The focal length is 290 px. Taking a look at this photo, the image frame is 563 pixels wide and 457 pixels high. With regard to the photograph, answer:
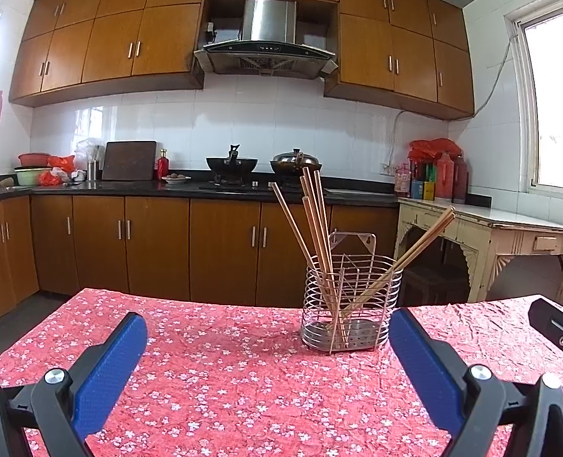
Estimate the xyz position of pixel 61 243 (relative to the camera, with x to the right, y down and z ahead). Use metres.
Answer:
(-1.302, 0.092, 1.380)

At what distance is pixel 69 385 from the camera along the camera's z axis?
2.33 inches

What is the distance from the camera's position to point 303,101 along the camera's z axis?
74.92 inches

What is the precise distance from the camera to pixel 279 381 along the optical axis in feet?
1.06

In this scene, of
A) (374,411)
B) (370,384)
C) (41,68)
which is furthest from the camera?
(41,68)

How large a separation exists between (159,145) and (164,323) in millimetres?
1745

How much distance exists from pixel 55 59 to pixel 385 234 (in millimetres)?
2467

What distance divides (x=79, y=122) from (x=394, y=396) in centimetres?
245.6

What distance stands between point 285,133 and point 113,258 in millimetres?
1353

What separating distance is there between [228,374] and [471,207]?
1.58m

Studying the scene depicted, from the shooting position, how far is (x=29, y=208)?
1.30 m

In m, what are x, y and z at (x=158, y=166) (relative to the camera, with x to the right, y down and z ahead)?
(-0.820, -0.420, 1.813)

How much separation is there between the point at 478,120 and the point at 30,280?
3.22 metres

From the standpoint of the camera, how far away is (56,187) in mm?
1442

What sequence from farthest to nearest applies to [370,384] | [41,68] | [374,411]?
[41,68] → [370,384] → [374,411]

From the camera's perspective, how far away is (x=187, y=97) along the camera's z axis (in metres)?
1.82

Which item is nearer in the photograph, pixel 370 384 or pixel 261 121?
pixel 370 384

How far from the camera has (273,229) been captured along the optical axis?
1488mm

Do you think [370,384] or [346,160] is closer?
[370,384]

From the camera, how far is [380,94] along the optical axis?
1697mm

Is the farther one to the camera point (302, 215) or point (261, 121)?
point (261, 121)

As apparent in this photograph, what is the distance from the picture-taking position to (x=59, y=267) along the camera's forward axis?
140.6 cm

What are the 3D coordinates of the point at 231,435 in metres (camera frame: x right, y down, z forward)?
(-0.046, 0.200, 0.228)
